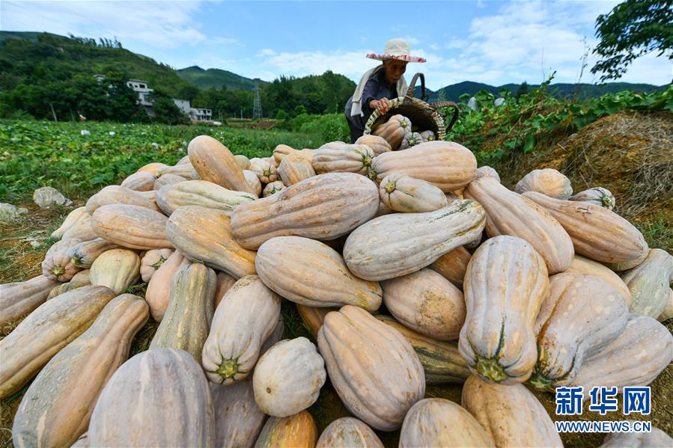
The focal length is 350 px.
### What's the camera depth reading for the woman seen at (379, 85)?
1) 243.4cm
2) 353.1cm
1

### Say which is more distant from the camera: the pumpkin seen at (503, 309) or the straw hat seen at (396, 51).
1) the straw hat
2) the pumpkin
1

### Does the woven bamboo basket seen at (417, 112) fall at a range of less than 330cm from the camera?
1) No
2) Yes
2

### between the point at (221, 354) and the point at (176, 226) which is further from camera
1) the point at (176, 226)
2) the point at (221, 354)
1

### For the log: distance between the woven bamboo basket seen at (417, 112) and the point at (221, 354)?
1) 159.9cm
2) 82.0cm
1

### What's the distance from my viewpoint to the point at (189, 220)?
1) 68.4cm
2) 335.0cm
3) 116.1cm
4) 197.2cm
3

